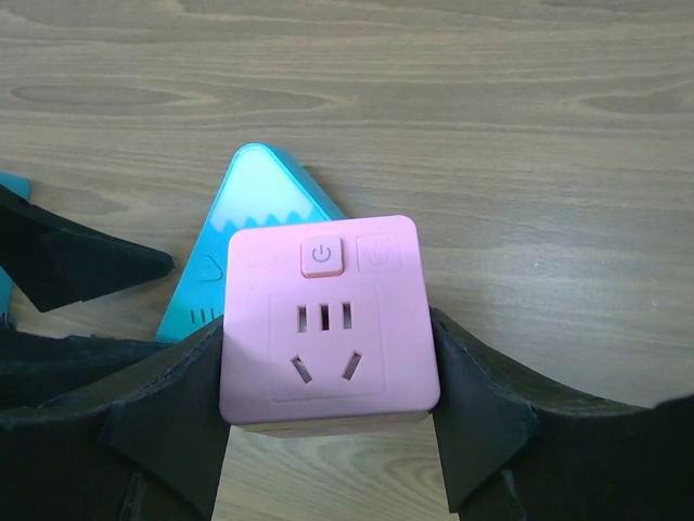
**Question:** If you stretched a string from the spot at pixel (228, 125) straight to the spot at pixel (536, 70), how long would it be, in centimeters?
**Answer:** 18.9

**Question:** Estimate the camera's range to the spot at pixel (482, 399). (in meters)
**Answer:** 0.083

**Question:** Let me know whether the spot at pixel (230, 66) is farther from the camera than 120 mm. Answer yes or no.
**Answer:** yes

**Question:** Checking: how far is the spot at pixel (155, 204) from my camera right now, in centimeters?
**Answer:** 29.0

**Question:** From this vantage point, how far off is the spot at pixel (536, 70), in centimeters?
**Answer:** 23.5

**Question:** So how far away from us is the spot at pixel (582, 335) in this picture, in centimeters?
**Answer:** 21.7

